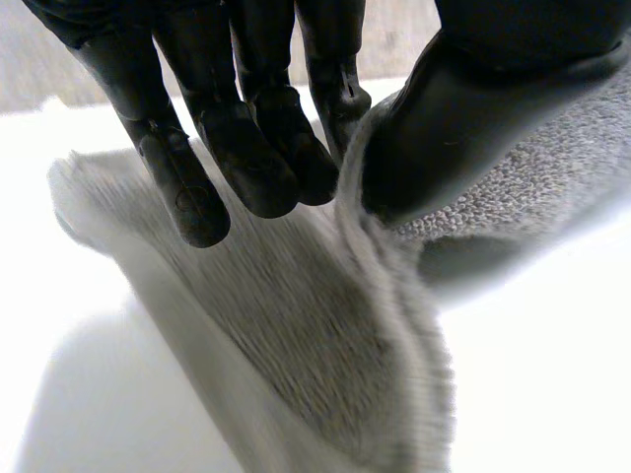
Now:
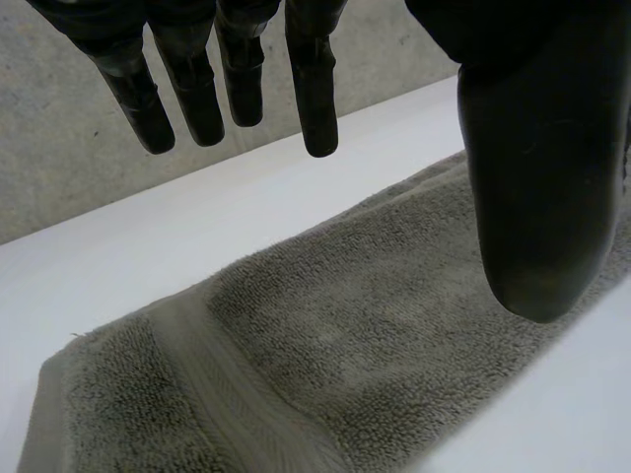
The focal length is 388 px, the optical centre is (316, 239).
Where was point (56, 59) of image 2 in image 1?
out of view
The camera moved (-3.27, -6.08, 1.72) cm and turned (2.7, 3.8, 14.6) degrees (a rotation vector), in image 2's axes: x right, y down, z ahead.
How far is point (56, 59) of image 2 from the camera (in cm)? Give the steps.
In image 1: out of view, so can't triangulate
Depth by eye ≈ 50.1 cm
